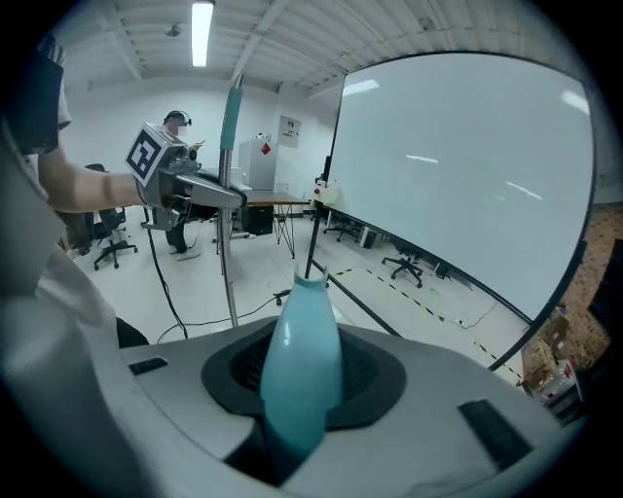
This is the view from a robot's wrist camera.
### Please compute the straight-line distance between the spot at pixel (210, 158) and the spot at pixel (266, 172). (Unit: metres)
around 1.042 m

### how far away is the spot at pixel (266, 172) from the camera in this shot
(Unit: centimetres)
around 235.3 cm

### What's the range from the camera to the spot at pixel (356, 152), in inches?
around 25.9 in

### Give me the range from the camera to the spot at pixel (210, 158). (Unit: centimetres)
around 206.6 cm

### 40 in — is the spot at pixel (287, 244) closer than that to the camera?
no

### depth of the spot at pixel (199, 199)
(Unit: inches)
around 7.0 in

